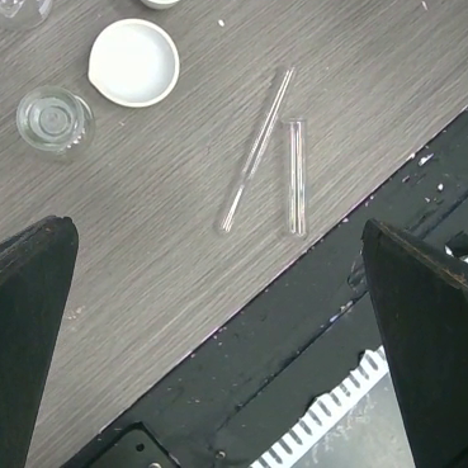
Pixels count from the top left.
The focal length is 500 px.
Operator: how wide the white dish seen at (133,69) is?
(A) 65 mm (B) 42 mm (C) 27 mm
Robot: A
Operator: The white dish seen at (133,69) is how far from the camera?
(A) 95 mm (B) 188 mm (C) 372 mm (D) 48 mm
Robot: C
